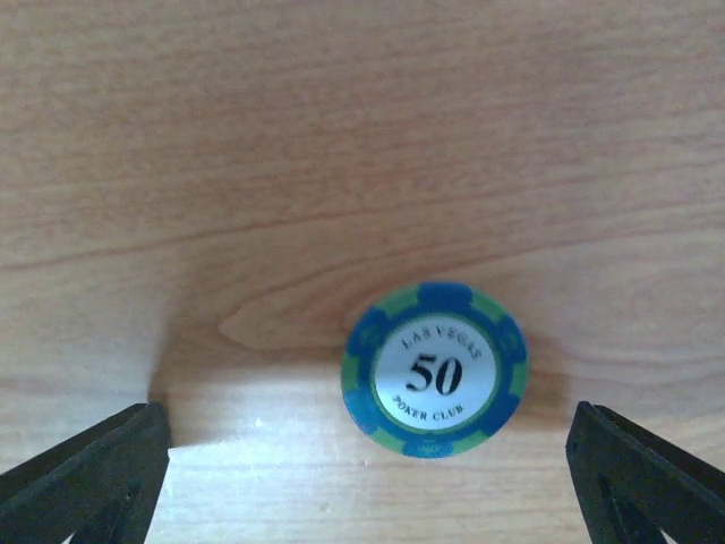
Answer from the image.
Along the optical axis, point (x=314, y=350) lies beyond point (x=699, y=469) by 1.2 inches.
The estimated distance from point (x=257, y=122) to point (x=462, y=154) is 1.6 inches.
In this image, the depth of point (x=462, y=154) is roughly 3.4 inches.
Measured from the camera, point (x=257, y=122) is 3.2 inches away.
From the lens, point (x=317, y=421) is about 3.9 inches away.
The real-world distance between point (x=317, y=421) and point (x=699, y=469) is approximately 2.7 inches.
Point (x=327, y=172) sits 3.4 inches from the camera.
The picture puts point (x=612, y=158) at a depth of 3.5 inches.
